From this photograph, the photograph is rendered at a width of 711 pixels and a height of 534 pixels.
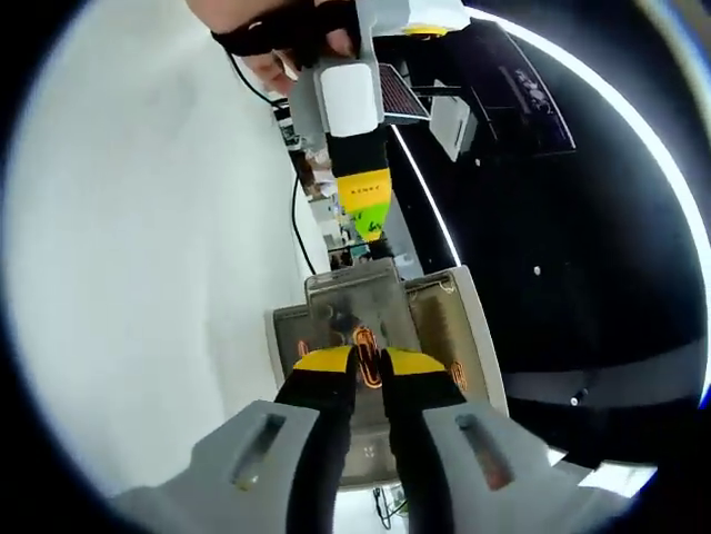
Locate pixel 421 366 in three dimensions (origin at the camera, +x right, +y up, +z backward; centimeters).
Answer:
(2.3, -4.9, -8.6)

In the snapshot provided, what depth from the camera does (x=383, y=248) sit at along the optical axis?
400.1cm

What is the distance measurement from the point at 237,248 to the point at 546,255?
2.871 metres

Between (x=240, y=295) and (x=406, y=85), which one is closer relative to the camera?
(x=240, y=295)

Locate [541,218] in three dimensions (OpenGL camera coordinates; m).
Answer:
(1.957, 0.320, -2.064)

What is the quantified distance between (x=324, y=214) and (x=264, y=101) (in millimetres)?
3119

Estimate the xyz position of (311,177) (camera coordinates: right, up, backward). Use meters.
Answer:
(-0.474, 0.615, -1.965)

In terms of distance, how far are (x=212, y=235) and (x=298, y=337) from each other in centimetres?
12.9

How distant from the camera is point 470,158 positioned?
3106 mm

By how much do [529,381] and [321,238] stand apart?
349.7cm

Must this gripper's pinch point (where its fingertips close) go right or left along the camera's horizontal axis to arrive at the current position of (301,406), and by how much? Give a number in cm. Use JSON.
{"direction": "left", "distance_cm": 3.1}

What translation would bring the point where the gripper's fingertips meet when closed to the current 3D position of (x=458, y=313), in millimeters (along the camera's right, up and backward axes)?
(85, -13, -97)

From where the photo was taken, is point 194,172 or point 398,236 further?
point 398,236

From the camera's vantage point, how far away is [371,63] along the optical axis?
7.9 cm

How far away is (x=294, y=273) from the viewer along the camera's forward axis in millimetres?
406

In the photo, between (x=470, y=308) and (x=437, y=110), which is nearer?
(x=470, y=308)

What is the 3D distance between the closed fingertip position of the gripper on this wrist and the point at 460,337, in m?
0.126

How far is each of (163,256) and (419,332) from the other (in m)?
0.224

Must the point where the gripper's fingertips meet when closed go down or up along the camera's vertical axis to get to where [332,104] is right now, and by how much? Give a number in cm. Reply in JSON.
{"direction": "up", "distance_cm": 11.8}

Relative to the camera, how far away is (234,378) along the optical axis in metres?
0.135

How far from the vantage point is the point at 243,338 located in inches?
6.76

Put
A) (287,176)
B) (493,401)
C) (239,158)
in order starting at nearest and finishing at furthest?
(493,401)
(239,158)
(287,176)

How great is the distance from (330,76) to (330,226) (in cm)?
355.0

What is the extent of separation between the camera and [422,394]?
67 millimetres

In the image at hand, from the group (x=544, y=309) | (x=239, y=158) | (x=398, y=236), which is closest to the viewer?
(x=239, y=158)

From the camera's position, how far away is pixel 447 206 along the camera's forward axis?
4266mm

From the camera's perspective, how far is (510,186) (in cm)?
246.5
